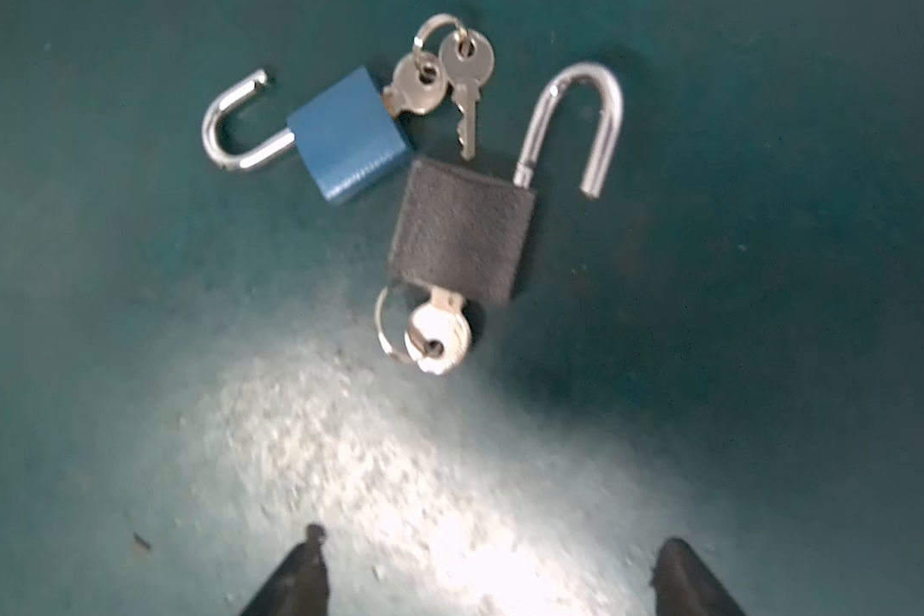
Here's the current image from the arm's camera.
The blue padlock @ (347, 132) is the target. How far do I shift sideways and vertically to align?
left 34 millimetres and up 46 millimetres

Would the gripper still be short of the blue padlock @ (347, 132) after advancing 38 millimetres in the direction it points?
yes

